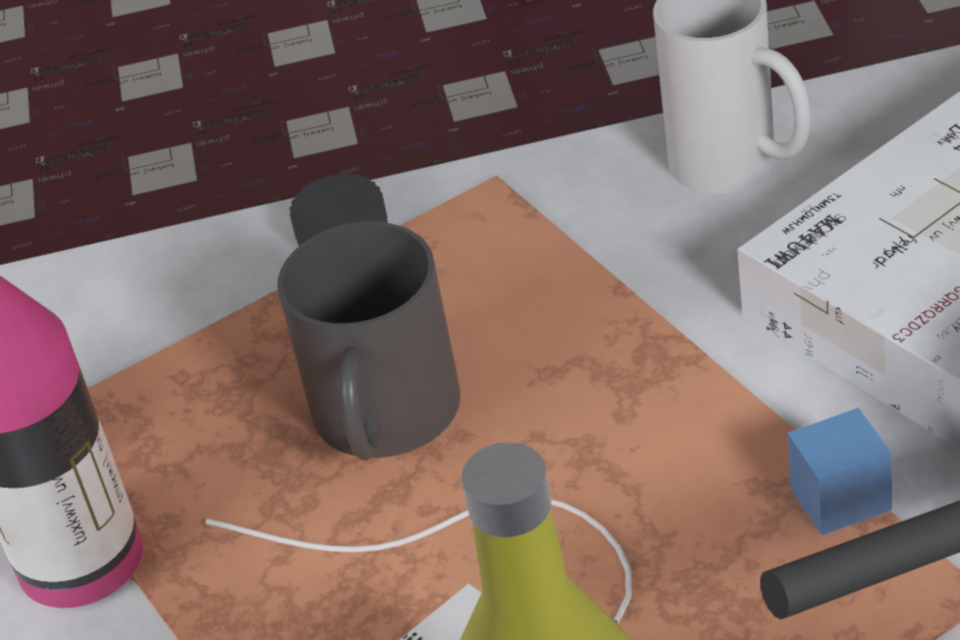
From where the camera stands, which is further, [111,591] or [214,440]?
[214,440]

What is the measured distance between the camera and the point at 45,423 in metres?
1.062

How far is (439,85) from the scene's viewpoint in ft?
8.998

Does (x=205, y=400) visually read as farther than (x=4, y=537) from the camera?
Yes

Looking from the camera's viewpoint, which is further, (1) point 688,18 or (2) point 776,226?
(1) point 688,18

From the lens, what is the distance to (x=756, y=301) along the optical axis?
4.012 feet

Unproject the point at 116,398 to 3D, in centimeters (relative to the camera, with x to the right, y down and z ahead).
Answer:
(-21.3, 4.6, 126.1)

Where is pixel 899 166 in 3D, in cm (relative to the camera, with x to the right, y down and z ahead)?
(24.2, -8.8, 124.1)

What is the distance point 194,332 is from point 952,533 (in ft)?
1.735

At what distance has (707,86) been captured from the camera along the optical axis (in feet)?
4.173

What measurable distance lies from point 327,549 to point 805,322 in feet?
0.958

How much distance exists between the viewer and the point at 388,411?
1.172 m

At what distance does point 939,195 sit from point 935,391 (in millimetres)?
140

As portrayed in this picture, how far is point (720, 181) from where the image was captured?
4.330 feet

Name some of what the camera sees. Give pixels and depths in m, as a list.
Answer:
- mug [723, 93]: 1.275 m

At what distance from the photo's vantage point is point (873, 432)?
1100 mm

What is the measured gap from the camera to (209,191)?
2.646m

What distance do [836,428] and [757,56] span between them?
0.263m
